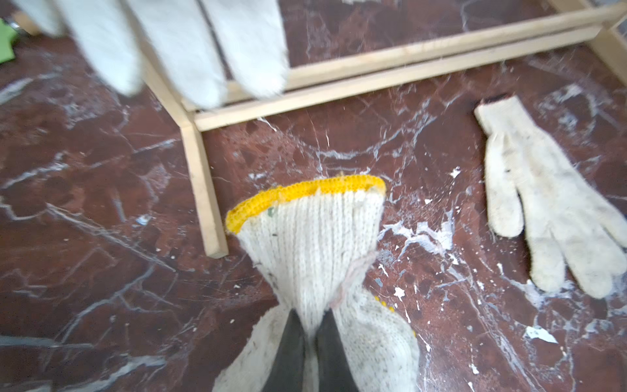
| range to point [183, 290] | 193 mm. |
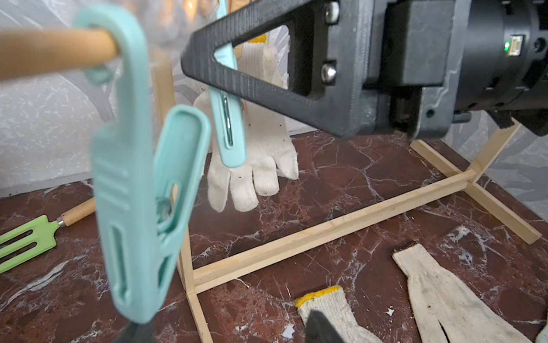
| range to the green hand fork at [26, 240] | 423 mm. |
